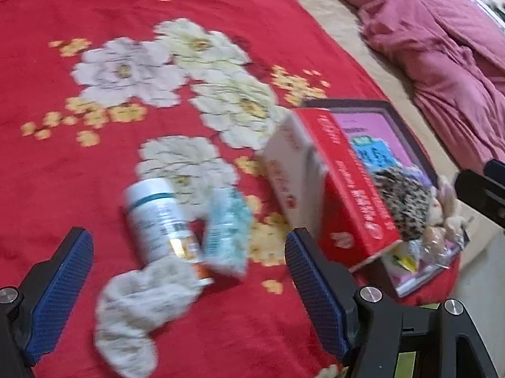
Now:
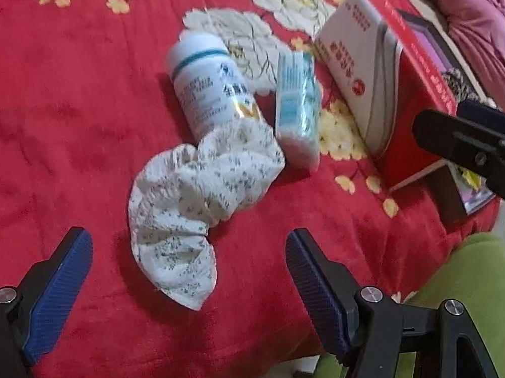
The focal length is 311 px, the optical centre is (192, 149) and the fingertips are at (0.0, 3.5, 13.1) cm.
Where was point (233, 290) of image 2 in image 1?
[170, 369]
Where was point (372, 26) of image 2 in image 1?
[301, 149]
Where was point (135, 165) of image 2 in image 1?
[100, 282]
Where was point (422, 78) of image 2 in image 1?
[343, 195]
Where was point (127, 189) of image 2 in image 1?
[94, 299]
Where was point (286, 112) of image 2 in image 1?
[211, 244]
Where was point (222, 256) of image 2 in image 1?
[161, 347]
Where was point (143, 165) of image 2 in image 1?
[106, 283]
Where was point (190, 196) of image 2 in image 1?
[131, 315]
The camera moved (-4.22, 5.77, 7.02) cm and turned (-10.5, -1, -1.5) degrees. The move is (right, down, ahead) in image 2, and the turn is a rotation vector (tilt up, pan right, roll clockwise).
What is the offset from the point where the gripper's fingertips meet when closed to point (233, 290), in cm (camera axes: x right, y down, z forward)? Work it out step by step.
Match in image 1: (170, 369)
Lens distortion: too large to triangulate
Depth ≈ 17.0 cm
Right of the camera ≈ 2.4 cm
Down from the camera ≈ 8.3 cm
Offset = (right, down, depth) - fingertips = (2.4, 8.3, 17.0) - (0.0, 3.5, 13.1) = (2.4, 4.8, 3.9) cm
Between the fingers? no
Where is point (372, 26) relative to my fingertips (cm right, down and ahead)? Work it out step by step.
Match in image 1: (301, 149)
Lens distortion: too large to triangulate
Depth ≈ 22.7 cm
Right of the camera ≈ 16.0 cm
Down from the camera ≈ -10.9 cm
Offset = (right, down, depth) - fingertips = (16.0, -10.9, 22.7) - (0.0, 3.5, 13.1) = (16.0, -14.4, 9.6) cm
Between the fingers? no
